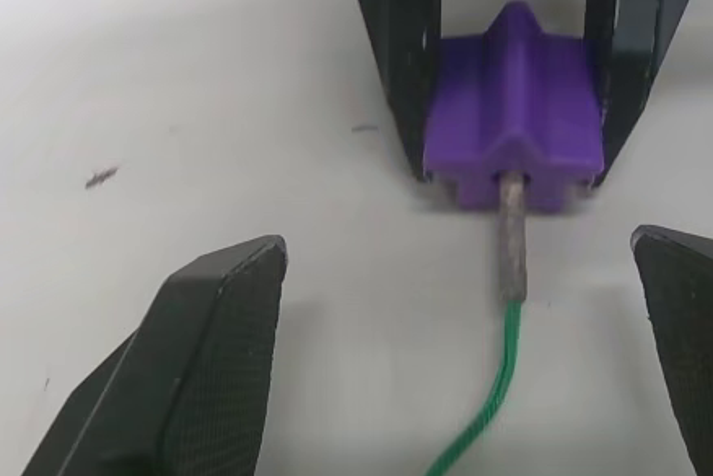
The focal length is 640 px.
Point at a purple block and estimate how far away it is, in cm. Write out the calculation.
Pixel: (513, 105)
Edges: (513, 170), (520, 2)
Span in pixels = sqrt((520 - 513)^2 + (170 - 2)^2) = 168 px
Real span: about 3.1 cm
Depth = focal length * real span / span in pixels = 640 * 3.1 / 168 = 11.8 cm
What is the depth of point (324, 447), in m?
0.108
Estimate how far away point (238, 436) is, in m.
0.077
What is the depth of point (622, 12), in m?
0.109
